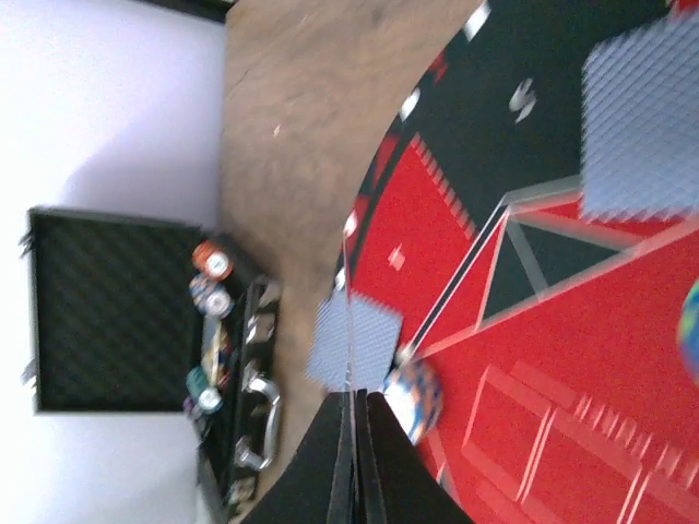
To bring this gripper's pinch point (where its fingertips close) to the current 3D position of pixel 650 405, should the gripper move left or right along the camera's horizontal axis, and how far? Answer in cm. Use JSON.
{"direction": "right", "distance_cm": 10.4}

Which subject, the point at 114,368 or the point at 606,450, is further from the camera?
the point at 114,368

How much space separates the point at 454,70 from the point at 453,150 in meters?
0.042

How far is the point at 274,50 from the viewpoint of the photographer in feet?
1.424

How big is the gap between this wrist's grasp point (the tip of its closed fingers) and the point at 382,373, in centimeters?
17.5

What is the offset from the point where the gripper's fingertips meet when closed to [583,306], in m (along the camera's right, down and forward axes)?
(0.091, -0.017, 0.071)

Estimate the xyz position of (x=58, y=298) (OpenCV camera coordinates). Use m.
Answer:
(-0.387, 0.049, 0.565)

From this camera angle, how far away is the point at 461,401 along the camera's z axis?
0.726 feet

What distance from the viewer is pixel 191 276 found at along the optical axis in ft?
1.966

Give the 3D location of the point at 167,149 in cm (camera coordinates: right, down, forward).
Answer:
(-26.9, -16.9, 63.5)

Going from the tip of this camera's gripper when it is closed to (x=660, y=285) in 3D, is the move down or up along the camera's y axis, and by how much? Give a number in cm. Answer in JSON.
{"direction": "up", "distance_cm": 2.6}

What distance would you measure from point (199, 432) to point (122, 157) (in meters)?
0.407

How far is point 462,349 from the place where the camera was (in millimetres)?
221

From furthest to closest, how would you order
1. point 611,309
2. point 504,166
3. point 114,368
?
point 114,368 → point 504,166 → point 611,309

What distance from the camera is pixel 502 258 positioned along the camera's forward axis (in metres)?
0.199

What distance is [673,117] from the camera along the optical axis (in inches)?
5.39

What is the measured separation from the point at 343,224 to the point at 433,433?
0.160 m

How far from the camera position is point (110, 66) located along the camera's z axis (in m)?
0.572

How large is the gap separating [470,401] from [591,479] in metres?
0.063

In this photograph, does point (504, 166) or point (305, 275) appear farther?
point (305, 275)

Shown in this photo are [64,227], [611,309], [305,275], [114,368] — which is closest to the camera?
[611,309]

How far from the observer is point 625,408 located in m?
0.153

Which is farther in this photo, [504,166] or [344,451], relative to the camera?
[504,166]

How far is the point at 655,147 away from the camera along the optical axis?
14.1 cm

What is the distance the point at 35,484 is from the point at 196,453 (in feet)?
0.779

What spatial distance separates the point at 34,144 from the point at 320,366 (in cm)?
50.0

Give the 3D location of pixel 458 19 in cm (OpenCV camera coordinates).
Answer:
(5.8, -12.8, 22.2)
